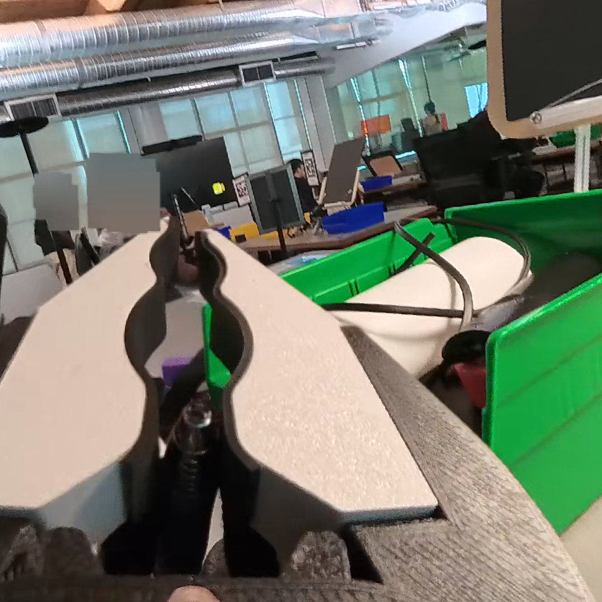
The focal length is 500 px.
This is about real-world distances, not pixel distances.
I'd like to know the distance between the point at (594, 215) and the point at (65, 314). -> Measured point to point, the point at (594, 215) and the point at (65, 314) are 42.4 cm apart.
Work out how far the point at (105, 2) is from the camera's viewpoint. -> The z-distance from the camera to the point at (105, 2) is 444.3 cm.
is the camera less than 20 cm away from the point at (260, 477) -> yes
